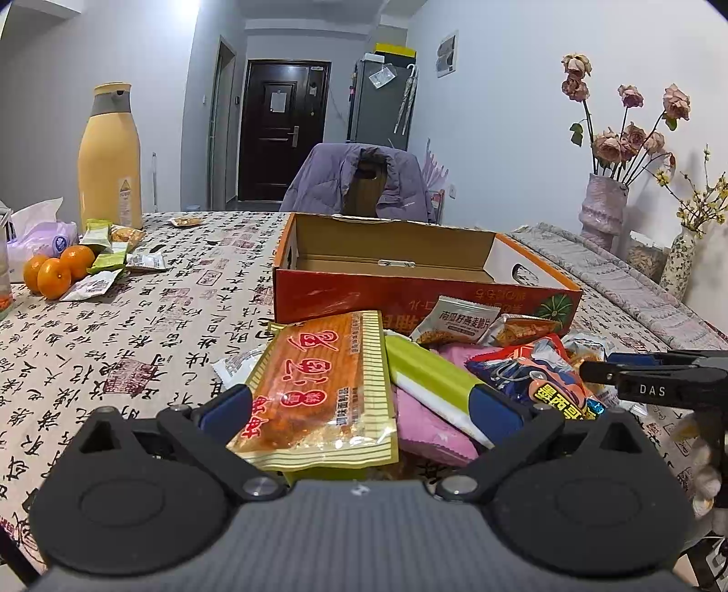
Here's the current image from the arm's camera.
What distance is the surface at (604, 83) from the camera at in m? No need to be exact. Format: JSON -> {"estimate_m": 0.7}
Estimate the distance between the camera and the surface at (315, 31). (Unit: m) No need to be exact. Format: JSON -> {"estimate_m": 3.6}
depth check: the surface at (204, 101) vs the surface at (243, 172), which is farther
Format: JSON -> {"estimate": "surface at (243, 172)"}
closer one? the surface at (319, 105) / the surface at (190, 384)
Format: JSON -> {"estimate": "surface at (190, 384)"}
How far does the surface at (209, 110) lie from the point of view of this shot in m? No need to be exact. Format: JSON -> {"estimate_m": 2.8}
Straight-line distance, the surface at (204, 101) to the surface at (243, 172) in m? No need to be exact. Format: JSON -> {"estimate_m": 1.8}
